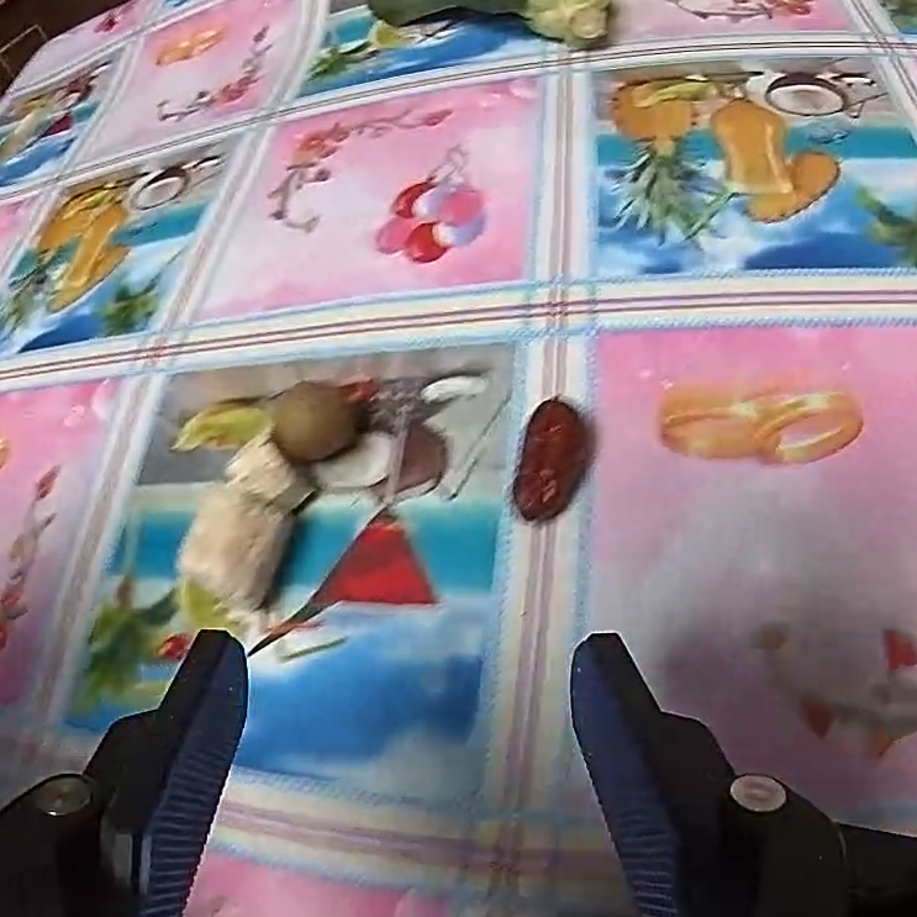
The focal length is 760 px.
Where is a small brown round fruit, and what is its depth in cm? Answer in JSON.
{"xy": [312, 423], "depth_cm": 20.1}
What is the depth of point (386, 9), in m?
0.334
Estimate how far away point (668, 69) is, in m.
0.270
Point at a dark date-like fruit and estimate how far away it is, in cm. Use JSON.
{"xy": [553, 463], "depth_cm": 18.0}
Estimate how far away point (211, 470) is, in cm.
23.1
